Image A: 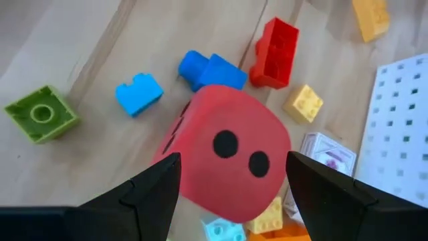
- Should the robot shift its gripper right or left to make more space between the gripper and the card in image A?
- Left.
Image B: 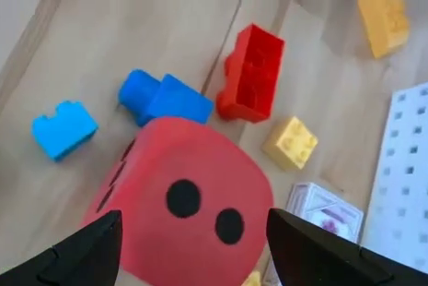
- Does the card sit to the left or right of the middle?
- Right.
